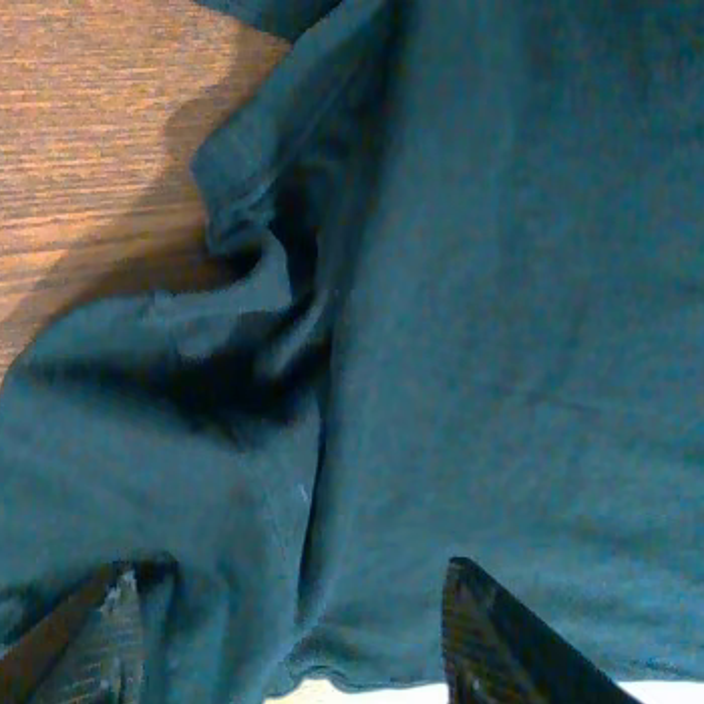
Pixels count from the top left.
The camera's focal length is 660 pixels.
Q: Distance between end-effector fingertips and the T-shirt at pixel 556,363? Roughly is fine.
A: Roughly 175 millimeters
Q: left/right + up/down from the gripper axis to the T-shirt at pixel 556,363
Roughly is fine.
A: 96 millimeters to the right / 32 millimeters down
